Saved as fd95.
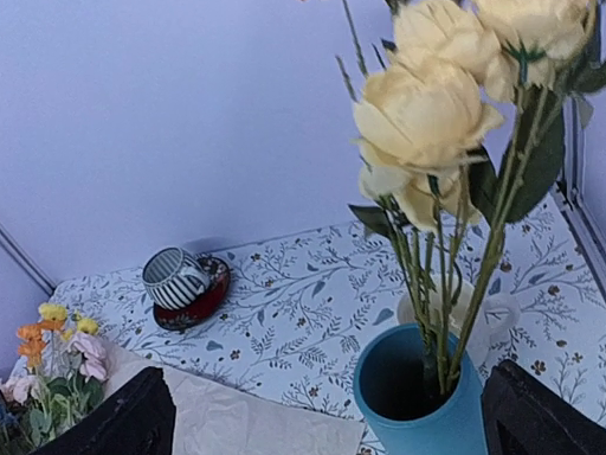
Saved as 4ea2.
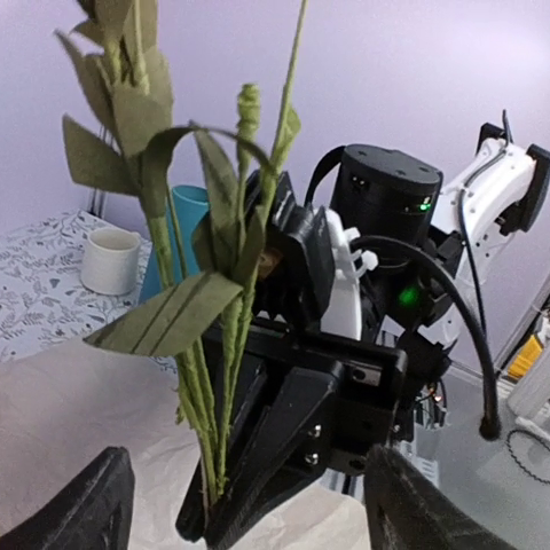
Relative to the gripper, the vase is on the left.
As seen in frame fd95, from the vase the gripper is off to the left.
